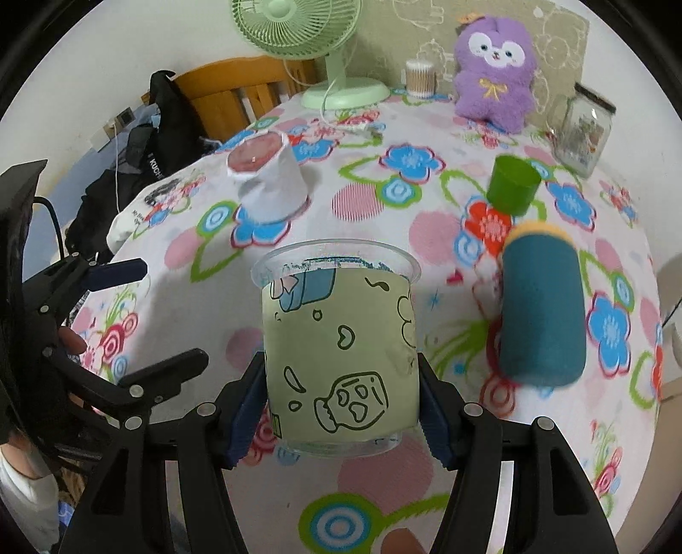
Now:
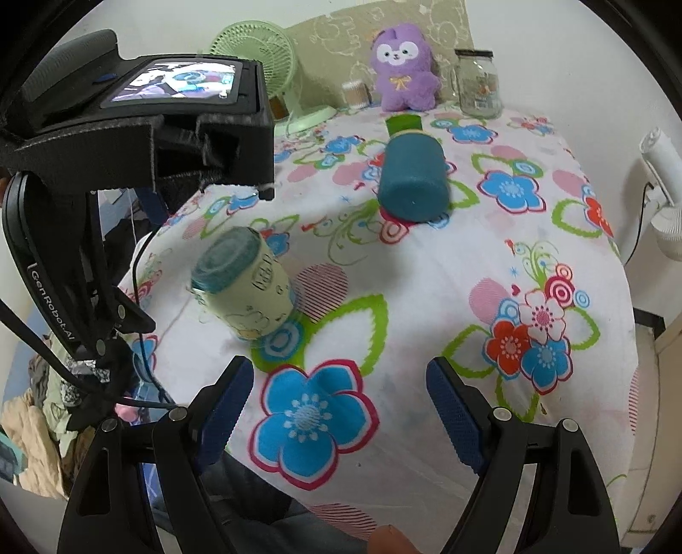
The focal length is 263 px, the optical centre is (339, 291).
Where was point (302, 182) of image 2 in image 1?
[359, 224]
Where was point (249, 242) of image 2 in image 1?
moved
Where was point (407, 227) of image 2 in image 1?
[513, 391]
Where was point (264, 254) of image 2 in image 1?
moved
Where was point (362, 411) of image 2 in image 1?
out of view
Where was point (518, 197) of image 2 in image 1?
[614, 347]
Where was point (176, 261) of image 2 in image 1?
[156, 311]
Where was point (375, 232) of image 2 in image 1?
[476, 389]
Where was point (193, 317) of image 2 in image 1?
hidden
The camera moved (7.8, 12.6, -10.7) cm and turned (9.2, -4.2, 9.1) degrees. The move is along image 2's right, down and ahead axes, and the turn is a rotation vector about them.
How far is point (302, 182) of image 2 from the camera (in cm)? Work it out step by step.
In image 1: (359, 224)
Lens distortion: too large to triangulate
Depth by eye ≈ 34.1 cm
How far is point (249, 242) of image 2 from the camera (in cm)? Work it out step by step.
In image 1: it moved, so can't triangulate
Depth by eye ≈ 16.3 cm
